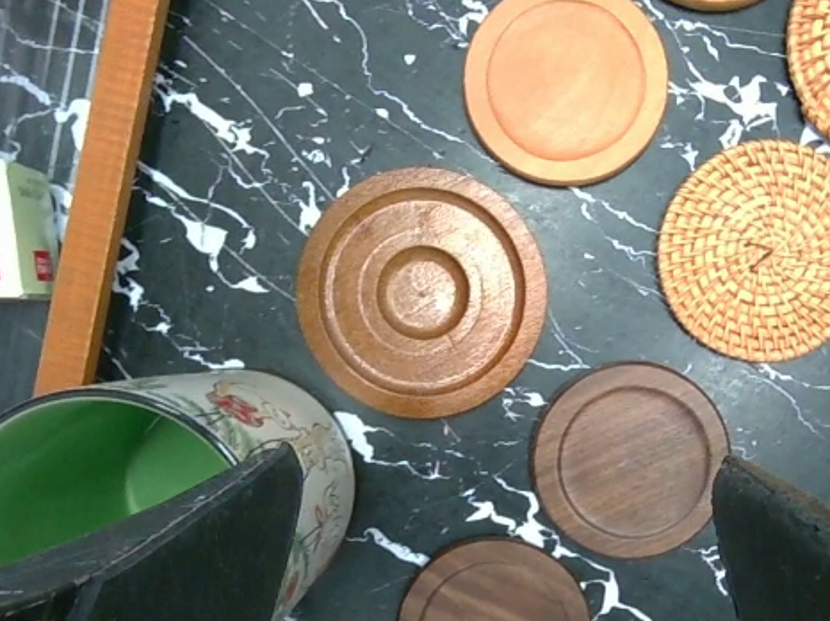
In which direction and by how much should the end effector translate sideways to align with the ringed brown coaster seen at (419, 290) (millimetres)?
left by 40 millimetres
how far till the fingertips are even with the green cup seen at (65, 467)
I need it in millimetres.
around 51 millimetres
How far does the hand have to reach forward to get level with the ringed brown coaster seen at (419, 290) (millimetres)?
around 147 millimetres
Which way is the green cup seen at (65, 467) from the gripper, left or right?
left
